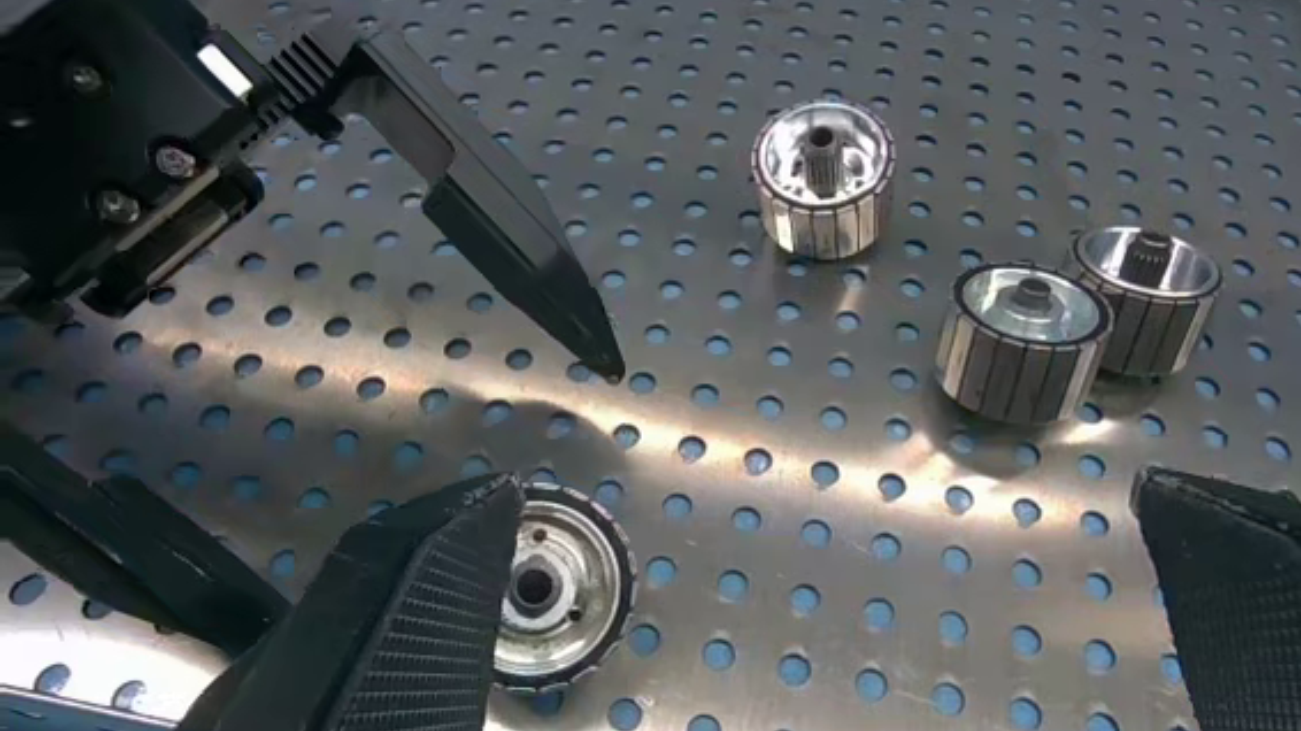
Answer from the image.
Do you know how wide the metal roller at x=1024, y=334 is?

Somewhere near 34 millimetres.

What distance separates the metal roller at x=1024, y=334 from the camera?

202 millimetres from the camera.

